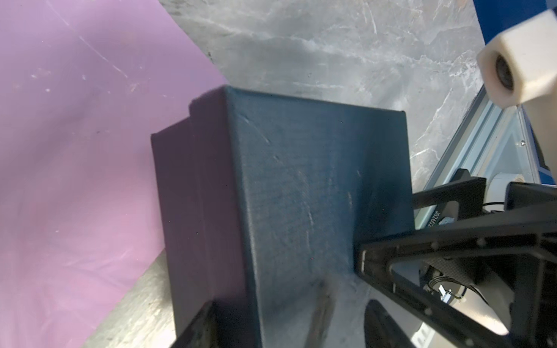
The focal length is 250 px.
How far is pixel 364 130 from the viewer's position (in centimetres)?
12.7

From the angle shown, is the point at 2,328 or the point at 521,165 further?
the point at 521,165

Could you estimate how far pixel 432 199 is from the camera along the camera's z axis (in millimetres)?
166

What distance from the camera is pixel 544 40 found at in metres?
0.098

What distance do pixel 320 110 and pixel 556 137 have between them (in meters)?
0.114

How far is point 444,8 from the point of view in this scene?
28.8 centimetres

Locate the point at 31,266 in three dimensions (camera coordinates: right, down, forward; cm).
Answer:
(-12.2, 4.3, 13.5)

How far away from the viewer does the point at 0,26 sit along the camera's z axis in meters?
0.123

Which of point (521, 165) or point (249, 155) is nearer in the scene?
point (249, 155)

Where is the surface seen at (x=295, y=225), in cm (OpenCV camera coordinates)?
(0.6, 1.7, 9.2)

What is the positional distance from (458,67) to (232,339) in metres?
0.384

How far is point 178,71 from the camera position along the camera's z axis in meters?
0.159

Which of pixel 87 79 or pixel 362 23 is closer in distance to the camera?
pixel 87 79

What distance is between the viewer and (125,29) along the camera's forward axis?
14.4 centimetres

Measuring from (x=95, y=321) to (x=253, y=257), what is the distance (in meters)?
0.129

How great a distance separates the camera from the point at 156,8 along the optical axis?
0.151 metres

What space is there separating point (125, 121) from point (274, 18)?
12.1 centimetres
